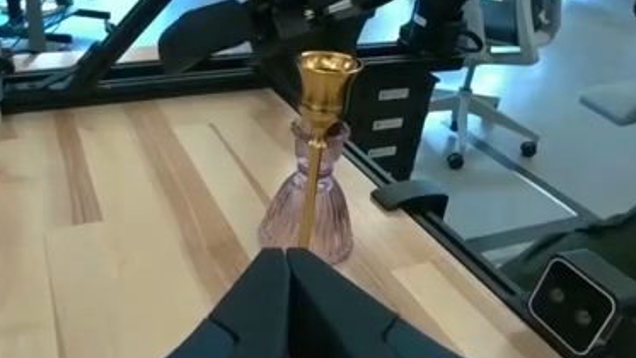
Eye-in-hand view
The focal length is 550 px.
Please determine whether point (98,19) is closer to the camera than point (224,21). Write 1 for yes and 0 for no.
0

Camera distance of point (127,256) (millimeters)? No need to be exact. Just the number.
375

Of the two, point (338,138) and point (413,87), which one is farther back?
point (413,87)

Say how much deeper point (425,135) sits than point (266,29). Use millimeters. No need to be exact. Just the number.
2316

